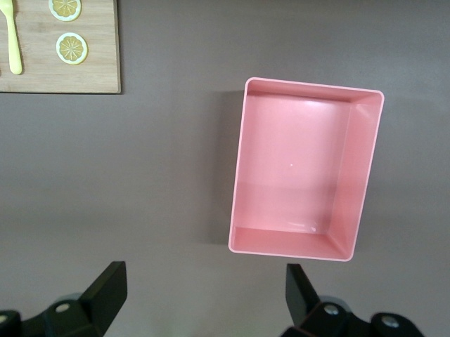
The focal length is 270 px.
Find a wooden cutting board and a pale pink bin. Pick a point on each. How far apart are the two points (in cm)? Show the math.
Wooden cutting board: pixel (55, 76), depth: about 54.1 cm
Pale pink bin: pixel (358, 175), depth: about 51.3 cm
Difference across the image: about 62.5 cm
Depth difference = 54.1 - 51.3 = 2.8 cm
Distance = sqrt(difference across the image^2 + depth difference^2) = sqrt(62.5^2 + 2.8^2) = 62.6 cm
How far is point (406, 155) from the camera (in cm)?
58.1
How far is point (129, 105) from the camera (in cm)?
56.3
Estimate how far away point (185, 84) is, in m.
0.555
